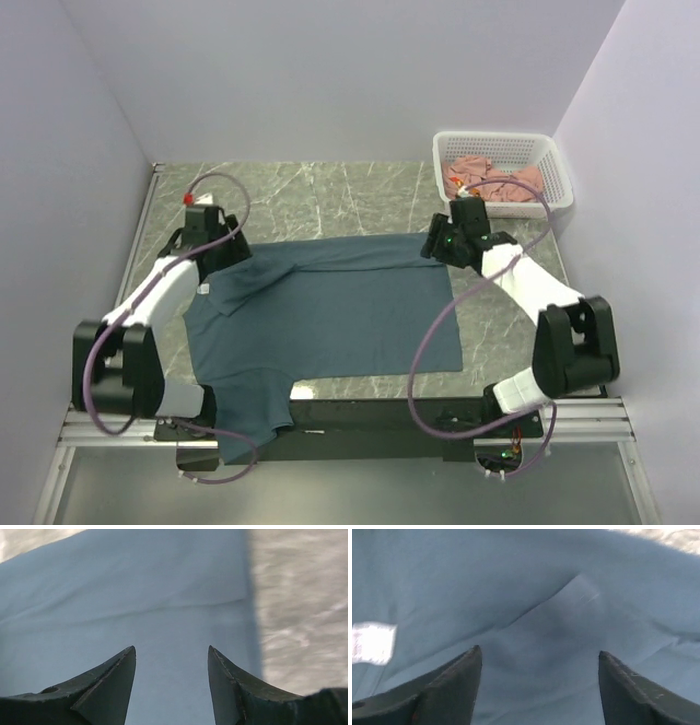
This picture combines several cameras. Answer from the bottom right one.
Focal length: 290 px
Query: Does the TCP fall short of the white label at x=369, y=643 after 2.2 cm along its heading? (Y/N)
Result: Y
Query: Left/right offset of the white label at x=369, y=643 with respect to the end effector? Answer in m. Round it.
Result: Just about 0.13 m to the left.
